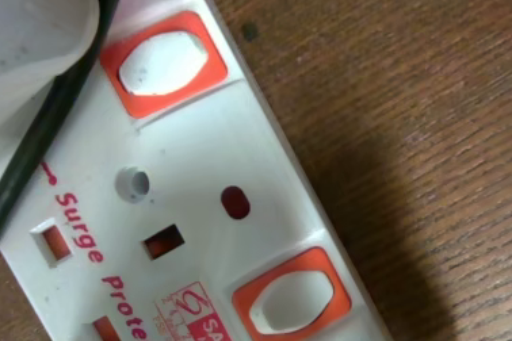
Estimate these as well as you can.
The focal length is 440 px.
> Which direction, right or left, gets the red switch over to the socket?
left
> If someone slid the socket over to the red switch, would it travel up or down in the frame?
down
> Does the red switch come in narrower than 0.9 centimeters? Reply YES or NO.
NO
